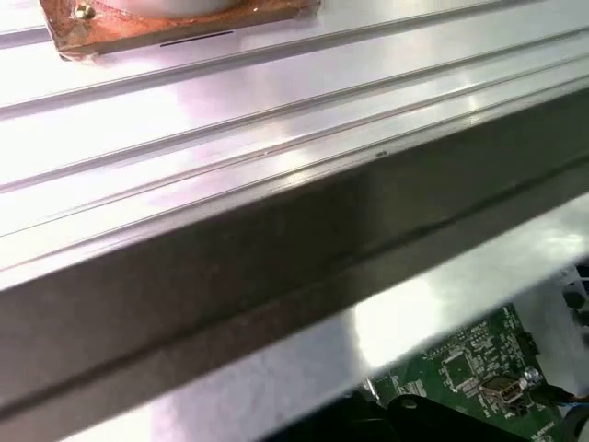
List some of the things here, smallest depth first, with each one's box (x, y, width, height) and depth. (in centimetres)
copper block: [40, 0, 280, 60]; 19.5 cm
green circuit board: [373, 306, 189, 136]; 19.7 cm

